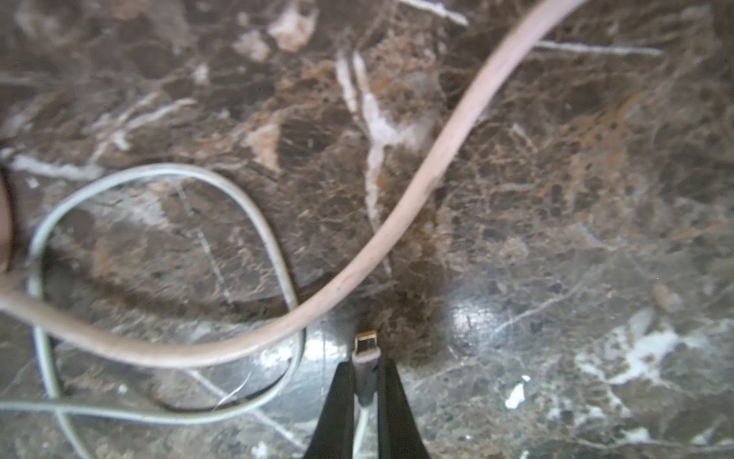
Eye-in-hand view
From this vantage point, how far off is the grey charging plug at pixel (367, 352) (centimeters)? Round it. Leave out the unit. 9
Tell me the distance from the viewpoint to the marble tabletop at pixel (556, 198). Measure in centimeters. Round it. Leave out the unit. 9
what depth is the surface at (607, 286) at
Measure in centimeters. Round it. Leave out the unit. 9
For the surface at (482, 116) and the surface at (168, 277), which is farther from the camera? surface at (168, 277)
What depth does the camera see the surface at (288, 24) at (centimeters)? Round it. Leave out the unit. 8
Where along the depth axis is the surface at (504, 129), counting from the camera (centimeters)? Round it. Leave out the unit. 8
